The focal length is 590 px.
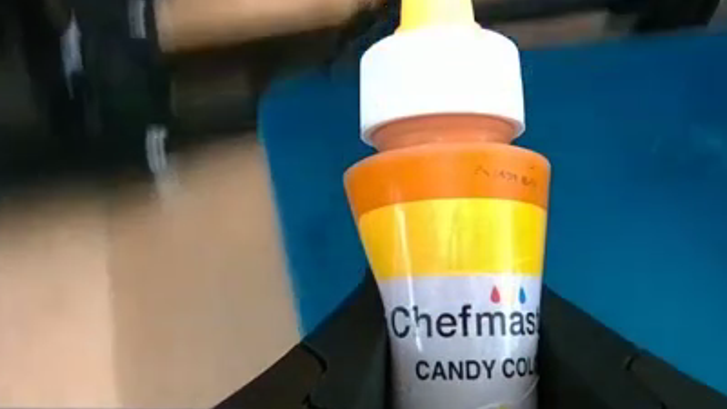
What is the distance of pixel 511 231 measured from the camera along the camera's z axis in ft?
0.266

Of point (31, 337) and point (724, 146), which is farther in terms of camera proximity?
point (724, 146)

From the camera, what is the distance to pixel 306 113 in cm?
23.4

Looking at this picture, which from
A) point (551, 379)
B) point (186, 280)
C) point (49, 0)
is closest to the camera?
point (551, 379)

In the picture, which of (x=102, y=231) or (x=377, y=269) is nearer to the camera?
(x=377, y=269)

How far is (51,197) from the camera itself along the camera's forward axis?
0.285m

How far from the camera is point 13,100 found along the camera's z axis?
24.5 centimetres

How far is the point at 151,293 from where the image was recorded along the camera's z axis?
25.3cm

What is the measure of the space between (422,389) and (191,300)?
19.1 centimetres

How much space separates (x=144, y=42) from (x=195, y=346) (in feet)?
0.523

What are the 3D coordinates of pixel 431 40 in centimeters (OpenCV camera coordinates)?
(1.0, -2.4, 8.7)

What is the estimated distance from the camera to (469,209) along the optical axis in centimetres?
8.0

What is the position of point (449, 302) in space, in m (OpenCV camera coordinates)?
(0.012, 0.013, 0.078)

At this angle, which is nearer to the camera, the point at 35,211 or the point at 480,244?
the point at 480,244

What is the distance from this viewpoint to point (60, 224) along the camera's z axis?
27.5 cm

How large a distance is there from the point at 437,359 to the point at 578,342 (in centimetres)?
1.9

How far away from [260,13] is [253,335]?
0.749ft

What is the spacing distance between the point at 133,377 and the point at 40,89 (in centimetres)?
12.1

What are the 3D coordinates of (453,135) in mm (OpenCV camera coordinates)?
(13, -10, 86)

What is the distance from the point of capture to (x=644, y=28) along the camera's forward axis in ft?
1.176

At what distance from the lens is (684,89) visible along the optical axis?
27.6cm

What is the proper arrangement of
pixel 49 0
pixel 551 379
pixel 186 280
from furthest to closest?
pixel 186 280, pixel 49 0, pixel 551 379

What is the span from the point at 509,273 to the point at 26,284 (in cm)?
23.9
